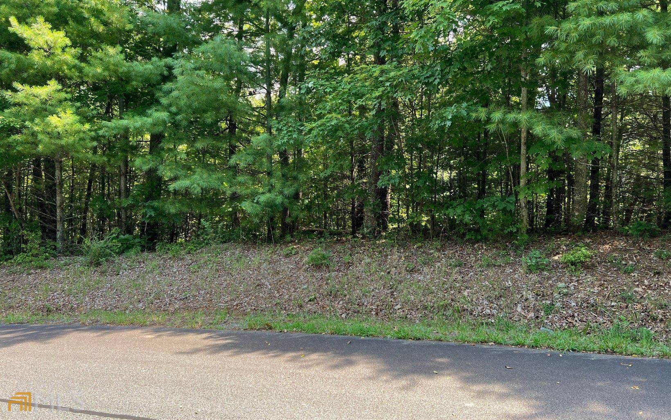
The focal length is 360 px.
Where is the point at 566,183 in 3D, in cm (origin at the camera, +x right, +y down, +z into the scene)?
(656, -76, 1018)

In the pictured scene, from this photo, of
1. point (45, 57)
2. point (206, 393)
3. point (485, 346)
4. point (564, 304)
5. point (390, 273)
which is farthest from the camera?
point (45, 57)

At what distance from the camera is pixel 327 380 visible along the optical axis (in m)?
3.78

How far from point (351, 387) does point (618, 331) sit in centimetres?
434

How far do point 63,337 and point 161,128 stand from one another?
6599 millimetres

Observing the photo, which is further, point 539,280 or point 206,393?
point 539,280

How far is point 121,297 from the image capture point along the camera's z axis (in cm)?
877

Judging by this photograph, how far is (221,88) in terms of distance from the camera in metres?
10.1

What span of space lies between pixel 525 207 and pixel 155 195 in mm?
11628

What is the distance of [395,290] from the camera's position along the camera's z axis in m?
7.49

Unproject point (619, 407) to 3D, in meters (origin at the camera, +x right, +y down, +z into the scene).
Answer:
(2.48, 1.72, 3.12)

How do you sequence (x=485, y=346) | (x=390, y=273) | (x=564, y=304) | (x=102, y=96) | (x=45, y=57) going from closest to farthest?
(x=485, y=346) → (x=564, y=304) → (x=390, y=273) → (x=45, y=57) → (x=102, y=96)

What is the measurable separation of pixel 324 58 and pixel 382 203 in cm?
452

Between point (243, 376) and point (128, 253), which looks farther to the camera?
point (128, 253)

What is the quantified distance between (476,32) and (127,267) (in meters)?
11.3

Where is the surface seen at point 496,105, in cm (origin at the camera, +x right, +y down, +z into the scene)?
(366, -238, 816)

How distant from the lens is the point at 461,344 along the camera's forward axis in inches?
195

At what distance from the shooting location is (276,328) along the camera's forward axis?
6031mm

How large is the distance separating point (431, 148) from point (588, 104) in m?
3.97

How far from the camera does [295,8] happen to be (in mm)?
10914

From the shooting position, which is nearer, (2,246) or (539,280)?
(539,280)

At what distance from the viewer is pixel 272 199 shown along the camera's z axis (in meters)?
10.0

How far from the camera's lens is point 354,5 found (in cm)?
1003
